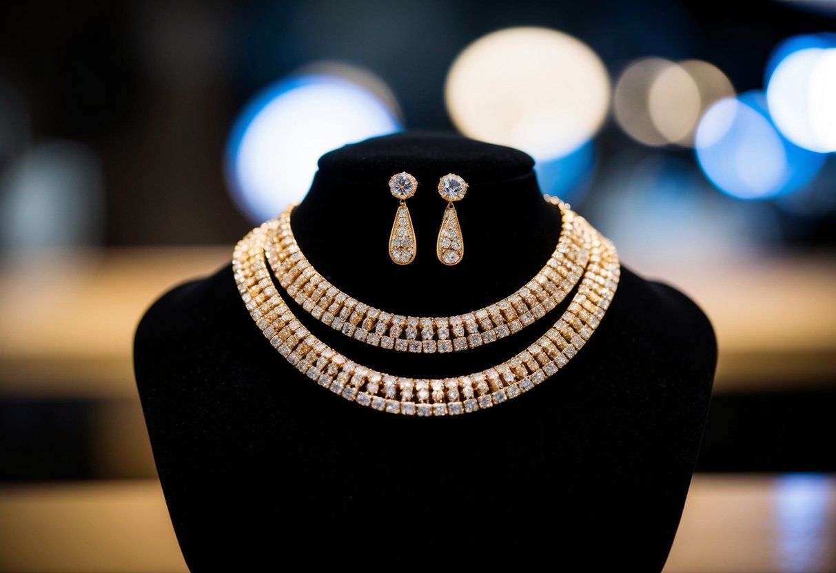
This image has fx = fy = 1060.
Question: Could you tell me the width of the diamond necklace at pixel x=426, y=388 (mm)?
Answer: 136 mm

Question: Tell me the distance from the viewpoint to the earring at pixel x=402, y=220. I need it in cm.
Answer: 43.3 cm

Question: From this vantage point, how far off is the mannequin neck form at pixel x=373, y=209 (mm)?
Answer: 443 mm

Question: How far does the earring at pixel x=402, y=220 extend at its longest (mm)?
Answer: 38 mm

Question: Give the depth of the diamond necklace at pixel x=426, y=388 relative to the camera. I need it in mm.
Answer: 430 mm

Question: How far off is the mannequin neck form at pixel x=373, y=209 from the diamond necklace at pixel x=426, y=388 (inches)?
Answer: 3.1 in

